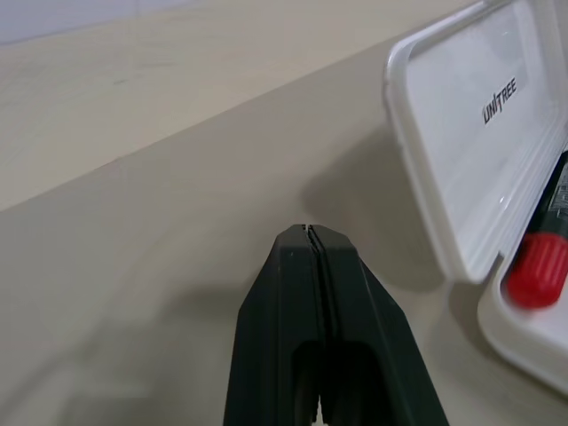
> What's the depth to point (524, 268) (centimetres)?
About 13.0 cm
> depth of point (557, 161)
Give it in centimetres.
About 18.6 cm
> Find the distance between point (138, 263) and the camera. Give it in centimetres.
About 13.8 cm
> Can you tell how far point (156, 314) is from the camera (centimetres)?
About 12.1 cm
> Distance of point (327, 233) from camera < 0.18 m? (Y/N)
Y
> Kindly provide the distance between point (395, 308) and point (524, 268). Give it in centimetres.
About 9.4 cm
